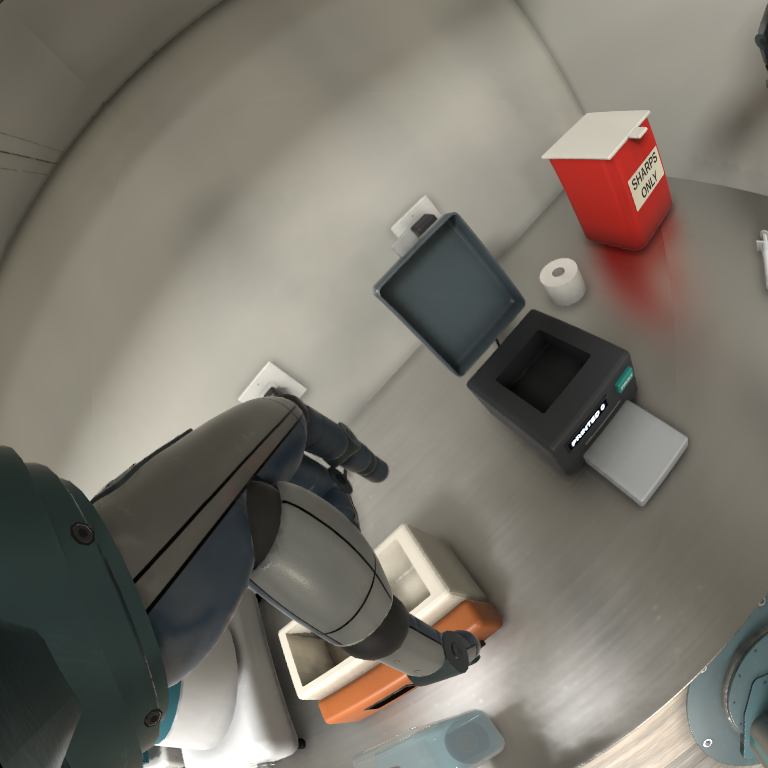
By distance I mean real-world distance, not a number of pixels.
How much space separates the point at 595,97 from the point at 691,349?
574 mm

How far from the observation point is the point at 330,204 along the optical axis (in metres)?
0.49

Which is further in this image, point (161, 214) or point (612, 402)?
point (161, 214)

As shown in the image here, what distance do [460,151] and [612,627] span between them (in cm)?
67.5

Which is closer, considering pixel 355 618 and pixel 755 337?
pixel 355 618

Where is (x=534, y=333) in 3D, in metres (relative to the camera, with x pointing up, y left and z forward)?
(0.058, -0.173, 0.402)

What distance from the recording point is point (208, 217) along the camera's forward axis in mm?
433

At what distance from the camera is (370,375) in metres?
0.65

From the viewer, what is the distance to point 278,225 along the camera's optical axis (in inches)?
18.82

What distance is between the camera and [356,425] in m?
0.65

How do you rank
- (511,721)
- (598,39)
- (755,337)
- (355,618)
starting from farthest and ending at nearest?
(598,39) > (755,337) > (511,721) > (355,618)

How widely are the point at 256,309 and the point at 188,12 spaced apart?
0.45 meters

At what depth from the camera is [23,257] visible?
0.33 m

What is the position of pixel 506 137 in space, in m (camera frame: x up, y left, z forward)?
(0.443, -0.220, 0.542)

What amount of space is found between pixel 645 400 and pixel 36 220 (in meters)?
0.80

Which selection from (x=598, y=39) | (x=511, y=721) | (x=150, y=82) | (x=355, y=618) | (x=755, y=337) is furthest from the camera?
(x=598, y=39)

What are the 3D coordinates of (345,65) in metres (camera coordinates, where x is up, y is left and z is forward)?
(0.462, 0.056, 0.399)

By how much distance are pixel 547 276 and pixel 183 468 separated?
528mm

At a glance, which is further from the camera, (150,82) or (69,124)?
(150,82)

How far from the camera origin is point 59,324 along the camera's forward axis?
392 millimetres

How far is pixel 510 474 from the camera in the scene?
16.10 inches

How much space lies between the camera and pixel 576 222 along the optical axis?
0.56m

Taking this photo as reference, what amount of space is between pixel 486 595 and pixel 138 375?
1.816 ft
